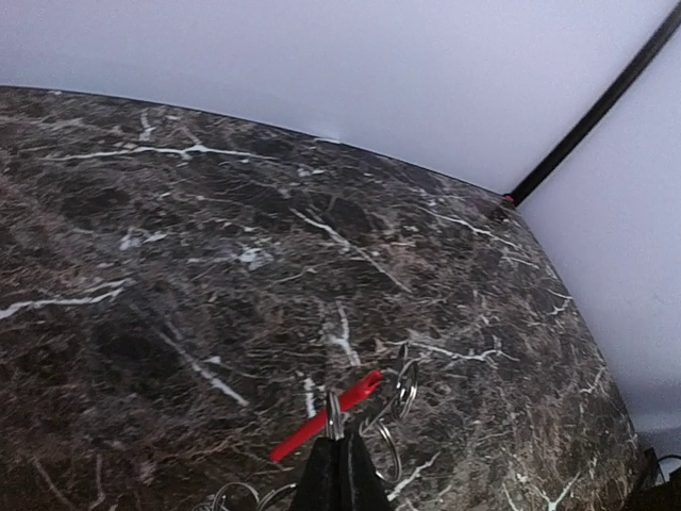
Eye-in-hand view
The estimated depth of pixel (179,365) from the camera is 24 cm.
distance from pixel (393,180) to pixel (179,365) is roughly 44 cm
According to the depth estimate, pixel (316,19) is 41 cm from the camera.
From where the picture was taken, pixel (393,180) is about 57 cm away.
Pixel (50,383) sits 18 cm from the camera.
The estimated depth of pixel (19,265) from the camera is 21 cm.
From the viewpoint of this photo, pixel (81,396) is 19 cm away.
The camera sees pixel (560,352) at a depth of 51 cm.
